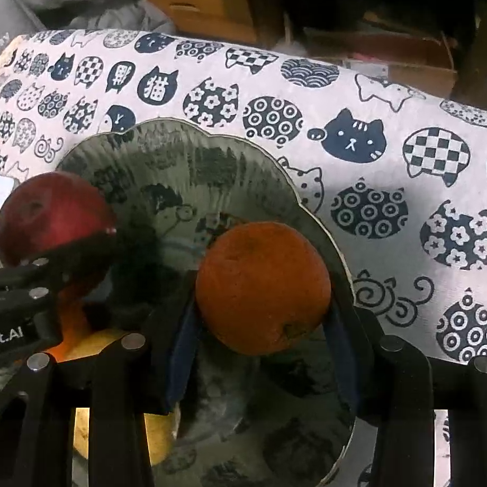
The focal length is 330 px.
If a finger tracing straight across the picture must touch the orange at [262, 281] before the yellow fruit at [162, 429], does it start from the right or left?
Right
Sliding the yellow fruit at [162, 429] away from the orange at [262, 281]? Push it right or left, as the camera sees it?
Left
